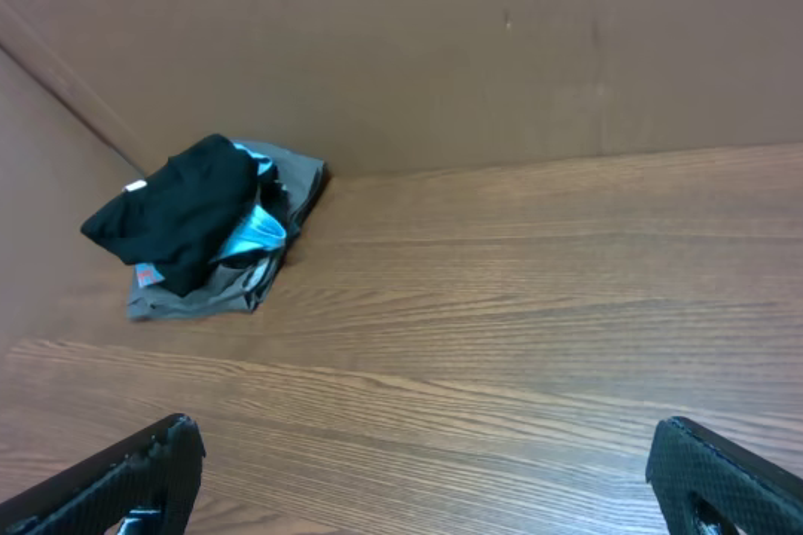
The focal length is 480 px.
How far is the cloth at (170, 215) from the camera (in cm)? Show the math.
True size ~ 22.0 cm
Opposite edges: (138, 262), (224, 138)
Size in pixels = sqrt((224 - 138)**2 + (262 - 138)**2) = 151 px
Depth = focal length * true size / size in pixels = 480 * 22.0 / 151 = 69.9 cm
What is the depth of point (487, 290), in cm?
59.7
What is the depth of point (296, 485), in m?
0.501
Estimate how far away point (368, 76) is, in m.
0.685
